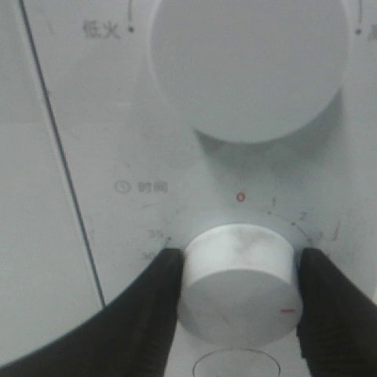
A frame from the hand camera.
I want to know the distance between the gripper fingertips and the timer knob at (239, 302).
Roughly 1.3 cm

